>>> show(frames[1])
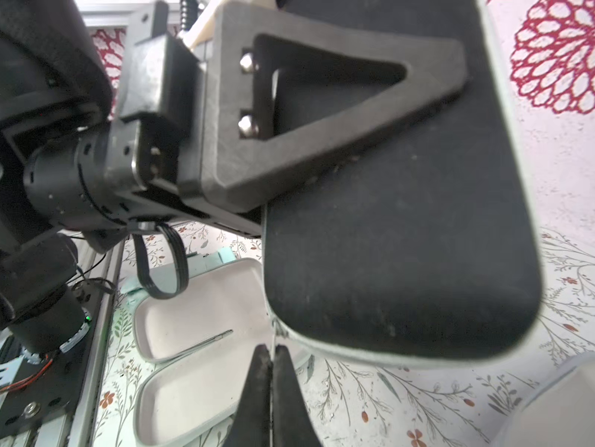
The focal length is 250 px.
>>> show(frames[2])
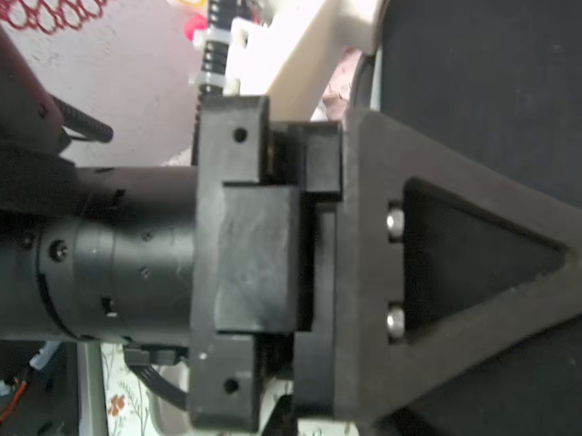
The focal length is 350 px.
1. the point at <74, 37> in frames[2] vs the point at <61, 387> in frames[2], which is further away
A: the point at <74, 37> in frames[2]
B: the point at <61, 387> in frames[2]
A: the point at <74, 37> in frames[2]
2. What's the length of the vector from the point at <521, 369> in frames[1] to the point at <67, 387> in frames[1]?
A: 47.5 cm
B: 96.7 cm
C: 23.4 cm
A: 47.5 cm
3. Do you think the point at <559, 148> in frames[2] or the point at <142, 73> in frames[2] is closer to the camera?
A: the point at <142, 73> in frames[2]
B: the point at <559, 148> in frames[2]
B: the point at <559, 148> in frames[2]
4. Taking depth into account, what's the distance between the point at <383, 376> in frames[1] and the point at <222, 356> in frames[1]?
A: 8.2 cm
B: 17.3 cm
B: 17.3 cm
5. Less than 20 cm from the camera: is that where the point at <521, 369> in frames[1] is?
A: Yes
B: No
B: No
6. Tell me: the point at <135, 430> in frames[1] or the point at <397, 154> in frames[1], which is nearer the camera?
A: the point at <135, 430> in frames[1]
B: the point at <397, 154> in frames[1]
B: the point at <397, 154> in frames[1]
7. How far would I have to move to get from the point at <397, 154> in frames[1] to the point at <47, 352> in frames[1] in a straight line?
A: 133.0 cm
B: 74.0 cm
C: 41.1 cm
C: 41.1 cm
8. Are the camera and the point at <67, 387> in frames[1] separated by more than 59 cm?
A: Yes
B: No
B: No
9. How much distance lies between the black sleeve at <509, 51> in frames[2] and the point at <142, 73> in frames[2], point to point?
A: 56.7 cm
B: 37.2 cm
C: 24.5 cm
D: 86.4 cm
A: 56.7 cm
